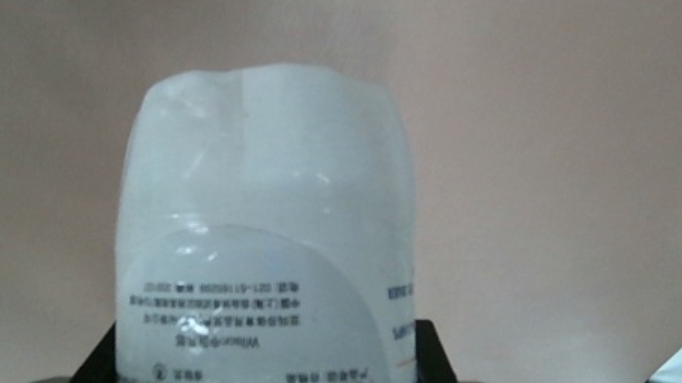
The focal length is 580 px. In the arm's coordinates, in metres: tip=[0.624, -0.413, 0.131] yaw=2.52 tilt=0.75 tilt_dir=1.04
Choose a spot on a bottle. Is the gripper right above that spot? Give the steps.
Bottle: at (268, 343)
Where the gripper would land: (258, 50)
Error right in the image: about 0.002 m
Error up in the image: about 0.054 m (measured parallel to the ground, though from here the point appears below the landing spot)
Image right, in the arm's axes = (cos(yaw), sin(yaw)) = (cos(2.52), sin(2.52)) = (-0.813, 0.582)
Image up, in the arm's axes = (-sin(yaw), cos(yaw)) = (-0.582, -0.813)
Move = error right * image right + error up * image up = 0.002 * (-0.813, 0.582) + 0.054 * (-0.582, -0.813) = (-0.033, -0.043) m
Target = tip + move = (0.624, -0.413) + (-0.033, -0.043) = (0.591, -0.456) m
Length of the move = sqrt((-0.033)^2 + (-0.043)^2) = 0.054 m
Lined up (within 0.02 m)? 0.054 >= 0.02, so no
